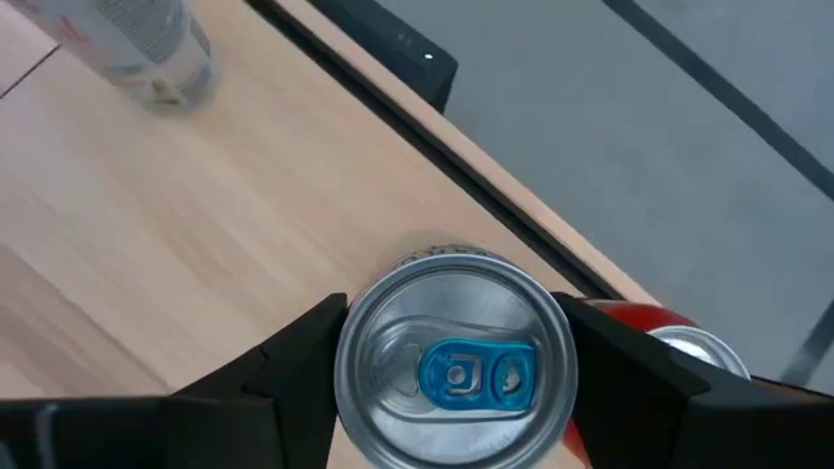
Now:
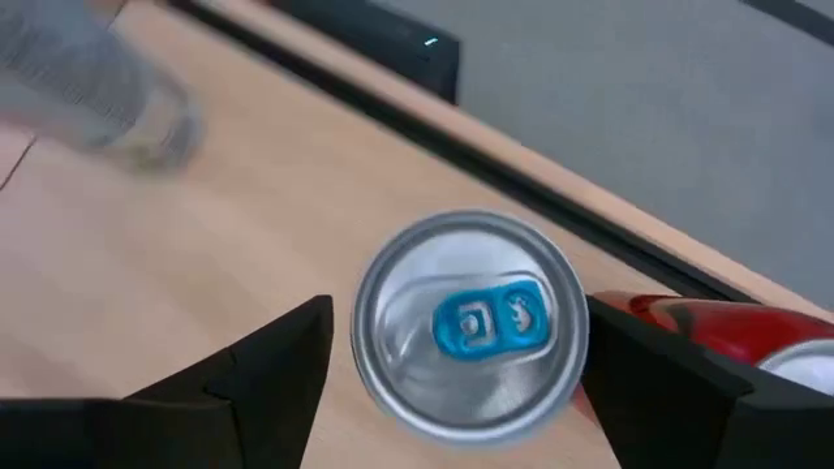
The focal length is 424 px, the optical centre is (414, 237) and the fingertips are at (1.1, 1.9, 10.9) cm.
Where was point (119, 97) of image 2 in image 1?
[159, 34]
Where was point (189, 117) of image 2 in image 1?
[208, 68]
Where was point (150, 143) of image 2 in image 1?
[171, 84]
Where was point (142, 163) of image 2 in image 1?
[158, 100]
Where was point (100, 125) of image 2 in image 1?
[136, 55]
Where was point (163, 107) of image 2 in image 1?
[191, 53]
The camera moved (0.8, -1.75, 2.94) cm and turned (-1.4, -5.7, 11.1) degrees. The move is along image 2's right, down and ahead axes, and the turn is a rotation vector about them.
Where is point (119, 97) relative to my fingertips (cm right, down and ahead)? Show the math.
Match in image 1: (159, 34)
Lens distortion: small
Without the rotation = (159, 34) rotated by (1.4, 5.7, -11.1) degrees = (178, 80)
Parallax in x = 178 - 119 = 59 px
Pixels from centre = 178 - 414 = -236 px
Depth = (focal length × move right - pixels from centre × move ahead) / parallax = (424 × 0.8 - (-236) × 2.94) / 59 = (339.2 - (-693.84)) / 59 = 1033.04 / 59 = 17.5 cm
Right of the camera ≈ -12.4 cm
Down from the camera ≈ -5.9 cm
From the fingertips = (right, down, depth) - fingertips = (-12.4, -5.9, 17.5) - (1.1, 1.9, 10.9) = (-13.5, -7.8, 6.6) cm
Between the fingers? no
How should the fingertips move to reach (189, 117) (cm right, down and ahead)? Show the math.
Match in image 1: (208, 68)
Lens distortion: small
Without the rotation = (208, 68) rotated by (1.4, 5.7, -11.1) degrees = (228, 101)
Parallax in x = 228 - 189 = 39 px
Pixels from centre = 228 - 414 = -186 px
Depth = (focal length × move right - pixels from centre × move ahead) / parallax = (424 × 0.8 - (-186) × 2.94) / 39 = (339.2 - (-546.84)) / 39 = 886.04 / 39 = 22.7 cm
Right of the camera ≈ -12.2 cm
Down from the camera ≈ -6.5 cm
From the fingertips = (right, down, depth) - fingertips = (-12.2, -6.5, 22.7) - (1.1, 1.9, 10.9) = (-13.3, -8.4, 11.8) cm
Between the fingers? no
